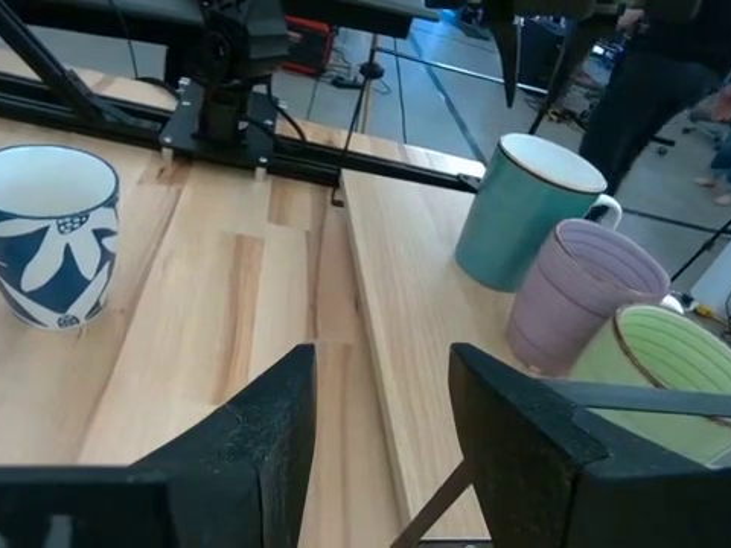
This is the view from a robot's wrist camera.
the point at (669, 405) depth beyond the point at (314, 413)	10 centimeters
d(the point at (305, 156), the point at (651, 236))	293 centimeters
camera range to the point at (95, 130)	54 centimeters
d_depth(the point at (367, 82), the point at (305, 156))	66 centimeters
